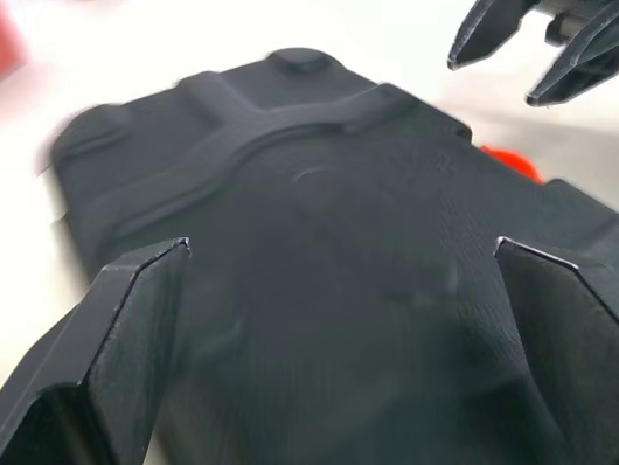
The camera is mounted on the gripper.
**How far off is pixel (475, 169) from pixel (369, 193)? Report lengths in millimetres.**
38 mm.

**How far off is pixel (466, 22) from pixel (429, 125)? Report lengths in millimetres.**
69 mm.

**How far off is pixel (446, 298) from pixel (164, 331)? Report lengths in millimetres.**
71 mm.

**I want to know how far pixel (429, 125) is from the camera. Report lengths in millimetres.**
180 mm.

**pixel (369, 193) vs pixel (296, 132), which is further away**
Pixel (296, 132).

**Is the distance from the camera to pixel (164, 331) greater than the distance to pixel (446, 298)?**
No.

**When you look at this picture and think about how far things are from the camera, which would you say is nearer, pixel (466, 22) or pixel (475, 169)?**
Pixel (475, 169).

